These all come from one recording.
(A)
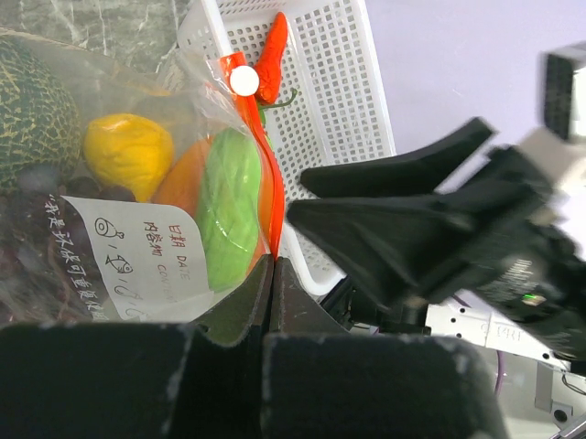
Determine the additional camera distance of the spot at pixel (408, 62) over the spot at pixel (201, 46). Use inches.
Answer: 13.9
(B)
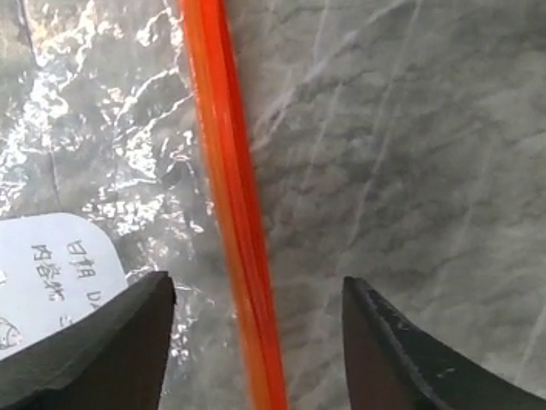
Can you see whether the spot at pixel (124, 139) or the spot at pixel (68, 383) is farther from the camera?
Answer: spot at pixel (124, 139)
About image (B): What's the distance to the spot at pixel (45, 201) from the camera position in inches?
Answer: 6.9
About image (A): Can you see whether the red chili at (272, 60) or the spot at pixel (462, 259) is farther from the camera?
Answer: red chili at (272, 60)
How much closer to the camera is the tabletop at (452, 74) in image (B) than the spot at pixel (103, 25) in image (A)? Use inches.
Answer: 5.5
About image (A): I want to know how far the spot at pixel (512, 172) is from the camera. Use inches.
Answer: 6.4
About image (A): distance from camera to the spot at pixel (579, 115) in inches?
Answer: 6.7
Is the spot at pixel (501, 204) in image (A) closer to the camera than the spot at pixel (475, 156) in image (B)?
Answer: Yes
